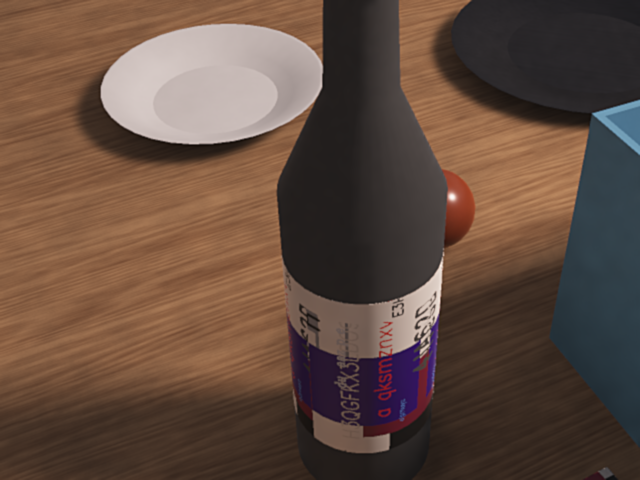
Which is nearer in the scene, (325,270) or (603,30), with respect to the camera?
(325,270)

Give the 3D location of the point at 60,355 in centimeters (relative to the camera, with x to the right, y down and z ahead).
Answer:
(-16.6, 7.4, 59.1)

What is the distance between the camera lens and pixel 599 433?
1.745 ft

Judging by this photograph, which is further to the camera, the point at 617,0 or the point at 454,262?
the point at 617,0

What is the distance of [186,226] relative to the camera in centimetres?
68.2

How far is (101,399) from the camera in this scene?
563 mm

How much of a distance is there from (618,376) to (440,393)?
0.10 m

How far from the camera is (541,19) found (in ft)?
2.90

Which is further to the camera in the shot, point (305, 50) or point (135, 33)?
point (135, 33)

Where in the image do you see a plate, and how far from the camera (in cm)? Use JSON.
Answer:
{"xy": [212, 83], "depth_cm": 82.0}

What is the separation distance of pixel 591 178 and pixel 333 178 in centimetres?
18.1

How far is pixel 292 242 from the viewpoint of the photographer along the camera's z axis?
40.4 centimetres

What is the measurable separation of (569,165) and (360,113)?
397mm

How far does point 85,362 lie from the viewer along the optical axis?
58.6cm

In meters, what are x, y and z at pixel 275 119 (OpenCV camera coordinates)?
(-0.037, -0.099, 0.759)

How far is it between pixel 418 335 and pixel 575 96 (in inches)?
16.33

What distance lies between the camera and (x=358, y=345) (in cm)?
42.4

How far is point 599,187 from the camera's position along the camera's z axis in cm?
48.8
